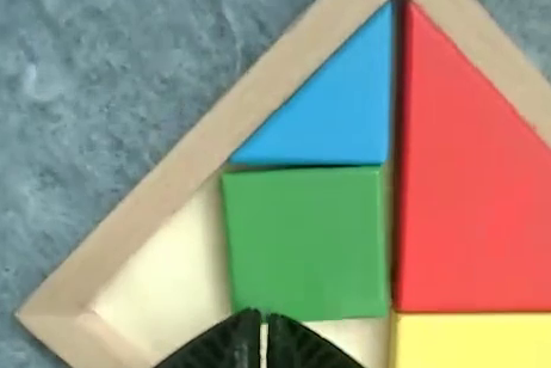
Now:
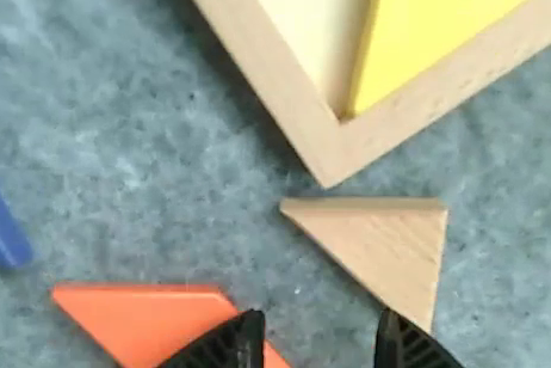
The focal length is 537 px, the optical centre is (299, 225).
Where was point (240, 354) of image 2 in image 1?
on the gripper
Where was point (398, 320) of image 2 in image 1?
on the gripper
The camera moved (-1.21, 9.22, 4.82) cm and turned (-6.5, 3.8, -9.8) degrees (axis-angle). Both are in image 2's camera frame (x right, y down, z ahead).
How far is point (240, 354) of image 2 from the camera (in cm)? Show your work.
Match in image 1: it moves with the camera, so can't triangulate
Estimated depth ≈ 10.7 cm
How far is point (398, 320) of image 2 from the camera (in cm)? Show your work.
Match in image 1: it moves with the camera, so can't triangulate
Estimated depth ≈ 11.6 cm
